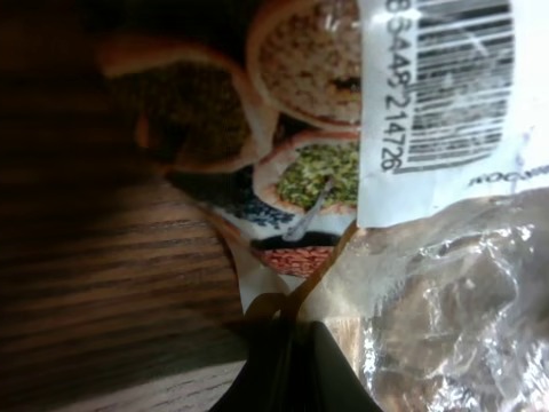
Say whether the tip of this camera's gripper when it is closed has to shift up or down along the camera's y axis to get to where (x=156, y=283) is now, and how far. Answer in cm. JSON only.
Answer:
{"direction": "up", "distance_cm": 1.8}

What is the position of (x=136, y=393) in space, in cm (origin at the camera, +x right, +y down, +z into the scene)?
(-3.2, 4.3, 8.7)

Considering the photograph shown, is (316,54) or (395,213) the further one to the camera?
(395,213)

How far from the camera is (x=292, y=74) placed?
64mm

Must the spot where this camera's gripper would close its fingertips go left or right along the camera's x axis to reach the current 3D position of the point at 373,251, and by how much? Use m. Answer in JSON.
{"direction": "right", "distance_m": 0.020}

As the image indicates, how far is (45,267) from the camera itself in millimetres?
70

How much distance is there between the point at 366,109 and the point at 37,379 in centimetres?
8.5

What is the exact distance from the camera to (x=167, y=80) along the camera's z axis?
2.43 inches

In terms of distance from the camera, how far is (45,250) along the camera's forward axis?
69 millimetres

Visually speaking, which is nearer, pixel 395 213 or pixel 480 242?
pixel 395 213

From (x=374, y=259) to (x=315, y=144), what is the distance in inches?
1.52

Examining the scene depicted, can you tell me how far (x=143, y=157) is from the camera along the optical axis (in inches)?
2.66

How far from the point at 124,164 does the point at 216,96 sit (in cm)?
2.1

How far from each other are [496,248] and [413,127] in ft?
0.202

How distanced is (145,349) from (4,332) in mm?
26

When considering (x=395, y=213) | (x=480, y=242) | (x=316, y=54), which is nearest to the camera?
(x=316, y=54)

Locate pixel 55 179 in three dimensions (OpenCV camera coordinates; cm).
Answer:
(-3.7, -0.5, 6.5)

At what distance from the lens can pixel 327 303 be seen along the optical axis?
96mm

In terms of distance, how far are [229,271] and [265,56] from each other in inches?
1.80

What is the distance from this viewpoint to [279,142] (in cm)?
7.0

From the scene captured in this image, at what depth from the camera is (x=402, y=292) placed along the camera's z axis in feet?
0.346

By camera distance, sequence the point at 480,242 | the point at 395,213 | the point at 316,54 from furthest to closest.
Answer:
the point at 480,242 > the point at 395,213 > the point at 316,54

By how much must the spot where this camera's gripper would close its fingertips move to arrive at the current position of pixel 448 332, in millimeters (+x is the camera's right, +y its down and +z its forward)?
(53, 8, 24)

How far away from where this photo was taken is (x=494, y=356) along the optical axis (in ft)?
0.434

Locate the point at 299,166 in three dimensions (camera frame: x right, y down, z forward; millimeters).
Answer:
(5, -8, 73)

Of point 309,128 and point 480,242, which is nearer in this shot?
point 309,128

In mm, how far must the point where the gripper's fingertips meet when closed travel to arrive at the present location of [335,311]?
13
